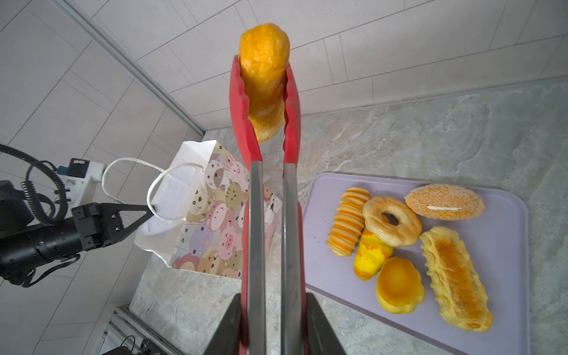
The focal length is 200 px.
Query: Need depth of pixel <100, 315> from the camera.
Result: Approx. 26.6 inches
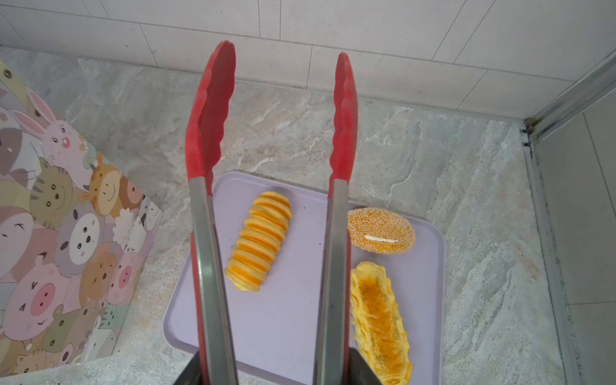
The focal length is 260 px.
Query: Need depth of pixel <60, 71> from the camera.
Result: Approx. 19.7 inches
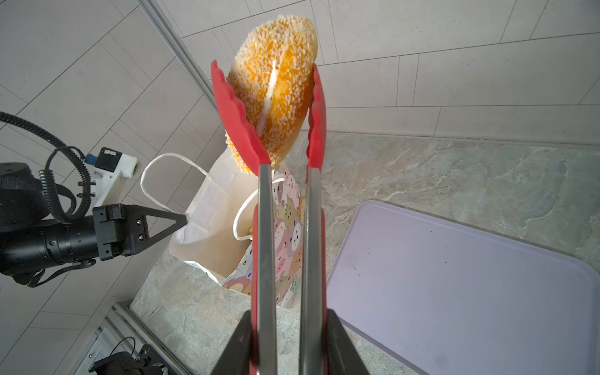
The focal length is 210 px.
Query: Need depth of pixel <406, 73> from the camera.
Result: Approx. 18.6 inches
